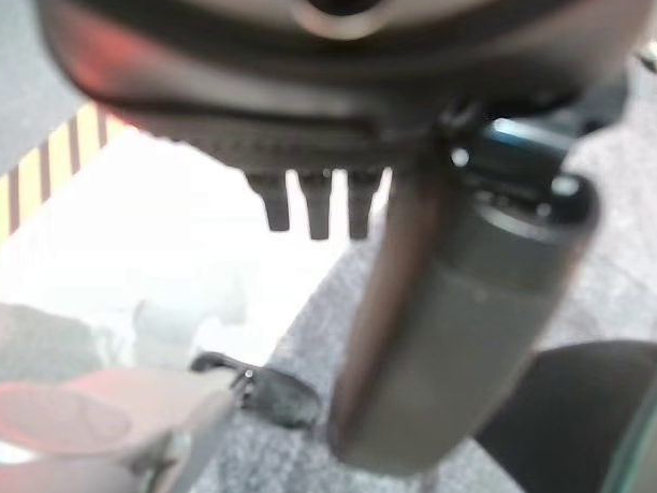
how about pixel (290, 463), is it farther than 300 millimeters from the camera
yes
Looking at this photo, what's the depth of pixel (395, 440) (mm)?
Looks like 78 millimeters.
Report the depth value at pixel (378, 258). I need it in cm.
It's about 7.7 centimeters away.
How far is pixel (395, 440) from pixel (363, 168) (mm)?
About 66 millimeters, straight-line.
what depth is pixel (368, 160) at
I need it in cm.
About 6.4 centimeters.
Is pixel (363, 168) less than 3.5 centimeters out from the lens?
no
